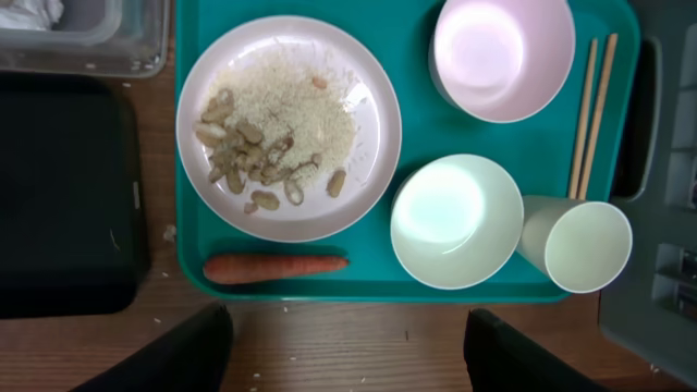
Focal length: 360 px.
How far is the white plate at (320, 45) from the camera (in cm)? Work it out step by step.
Physical size ≈ 18.5 cm
Opposite edges: (176, 129), (401, 129)
Apparent size = 401 − 176 = 225 px
Distance = focal length × physical size / apparent size = 360 × 18.5 / 225 = 29.6 cm
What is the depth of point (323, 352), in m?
0.362
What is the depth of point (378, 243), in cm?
34.4
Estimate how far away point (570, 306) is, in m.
0.393
